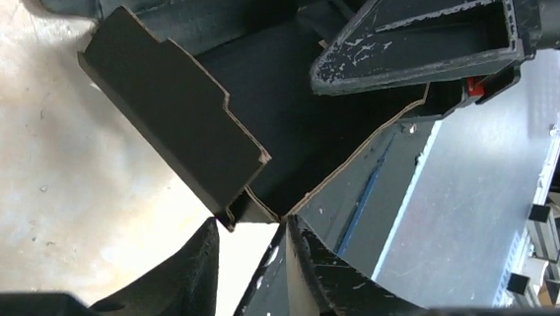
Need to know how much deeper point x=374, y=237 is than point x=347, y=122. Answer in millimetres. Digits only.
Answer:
148
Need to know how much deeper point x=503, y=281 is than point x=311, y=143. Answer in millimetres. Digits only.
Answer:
463
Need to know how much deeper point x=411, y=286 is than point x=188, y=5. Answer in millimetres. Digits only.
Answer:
215
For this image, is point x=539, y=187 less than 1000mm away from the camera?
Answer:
yep
